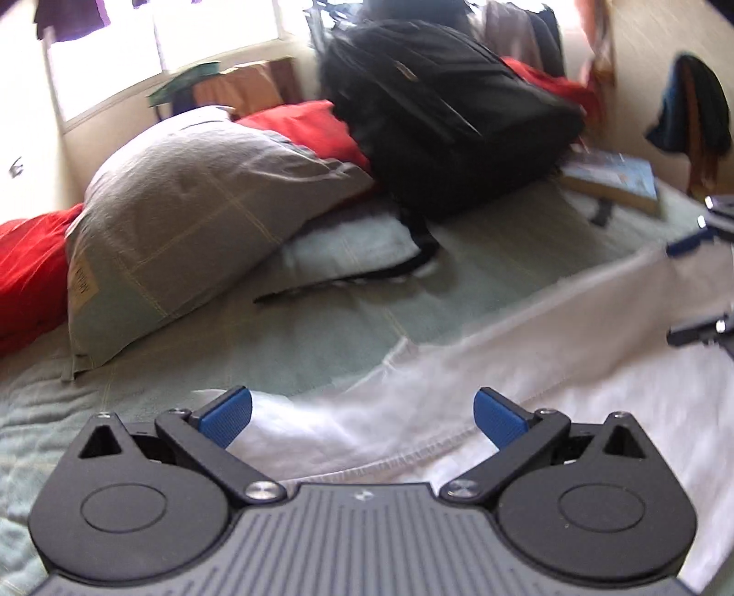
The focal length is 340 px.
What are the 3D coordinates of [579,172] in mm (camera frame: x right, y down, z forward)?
(388, -247, 490)

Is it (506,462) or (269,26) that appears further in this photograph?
(269,26)

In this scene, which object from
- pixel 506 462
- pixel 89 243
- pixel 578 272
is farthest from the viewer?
pixel 89 243

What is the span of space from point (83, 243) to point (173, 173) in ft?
0.54

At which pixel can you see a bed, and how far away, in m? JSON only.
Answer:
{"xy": [321, 330], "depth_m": 0.308}

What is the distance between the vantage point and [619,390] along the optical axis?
18.6cm

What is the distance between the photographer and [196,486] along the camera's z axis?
0.06 metres

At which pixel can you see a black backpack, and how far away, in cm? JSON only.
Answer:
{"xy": [454, 124], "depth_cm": 32.6}

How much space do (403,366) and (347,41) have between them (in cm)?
47.7

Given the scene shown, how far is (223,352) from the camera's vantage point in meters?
0.31

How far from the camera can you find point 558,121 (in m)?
0.38

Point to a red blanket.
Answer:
(32, 270)

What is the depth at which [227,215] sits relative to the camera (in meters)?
0.37

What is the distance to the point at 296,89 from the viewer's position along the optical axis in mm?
1347

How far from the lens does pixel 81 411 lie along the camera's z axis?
262 millimetres

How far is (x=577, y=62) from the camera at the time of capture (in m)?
1.27

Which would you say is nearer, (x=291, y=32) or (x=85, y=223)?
(x=85, y=223)

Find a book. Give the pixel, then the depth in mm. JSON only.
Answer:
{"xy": [615, 176], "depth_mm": 466}

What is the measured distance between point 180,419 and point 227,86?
5.222 ft

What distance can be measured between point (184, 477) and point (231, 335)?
283 millimetres

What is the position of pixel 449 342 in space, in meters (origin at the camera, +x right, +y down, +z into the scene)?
(0.068, 0.026, 0.264)

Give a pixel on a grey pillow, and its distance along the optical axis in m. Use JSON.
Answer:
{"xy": [184, 220], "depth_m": 0.360}
